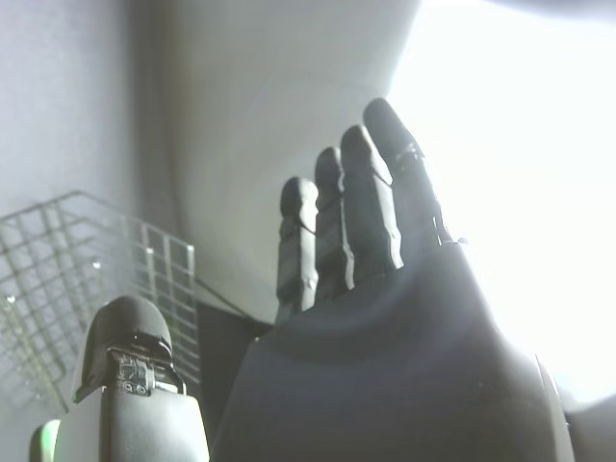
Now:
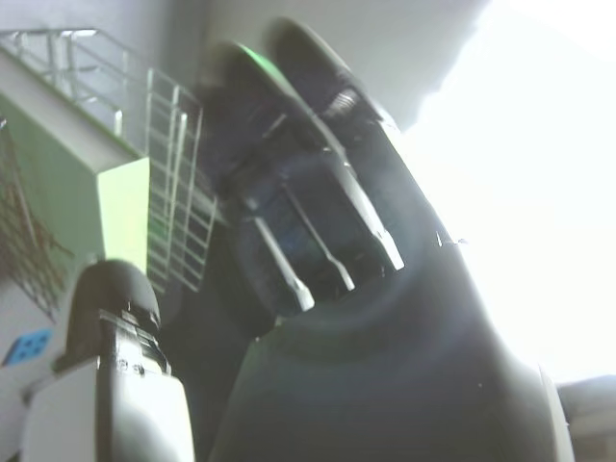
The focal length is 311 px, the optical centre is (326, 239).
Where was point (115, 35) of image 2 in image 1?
[96, 189]
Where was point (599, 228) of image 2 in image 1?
[558, 248]
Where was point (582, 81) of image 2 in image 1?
[488, 132]
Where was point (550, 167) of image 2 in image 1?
[490, 206]
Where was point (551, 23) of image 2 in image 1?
[444, 95]
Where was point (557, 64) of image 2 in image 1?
[461, 124]
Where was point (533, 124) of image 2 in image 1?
[461, 174]
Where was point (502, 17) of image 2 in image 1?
[403, 100]
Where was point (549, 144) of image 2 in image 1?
[481, 187]
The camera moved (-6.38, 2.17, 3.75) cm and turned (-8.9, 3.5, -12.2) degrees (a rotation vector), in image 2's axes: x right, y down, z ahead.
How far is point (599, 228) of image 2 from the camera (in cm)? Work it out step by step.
In image 1: (558, 248)
Lens distortion: small
With the camera's turn undone = (558, 248) rotated by (8.9, -3.5, 12.2) degrees = (527, 245)
Parallax in x = 527 - 599 = -72 px
Pixels from centre = 527 - 326 = 201 px
Depth = (focal length · move right - pixels from centre · move ahead) / parallax = (311 · (-6.38) - 201 · 3.75) / (-72) = (-1984.18 - 753.75) / (-72) = -2737.93 / (-72) = 38.0 cm
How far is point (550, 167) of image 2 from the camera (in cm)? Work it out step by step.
In image 1: (490, 206)
Lens distortion: small
With the camera's turn undone = (490, 206) rotated by (8.9, -3.5, 12.2) degrees = (478, 192)
Parallax in x = 478 - 550 = -72 px
Pixels from centre = 478 - 326 = 152 px
Depth = (focal length · move right - pixels from centre · move ahead) / parallax = (311 · (-6.38) - 152 · 3.75) / (-72) = (-1984.18 - 570) / (-72) = -2554.18 / (-72) = 35.5 cm
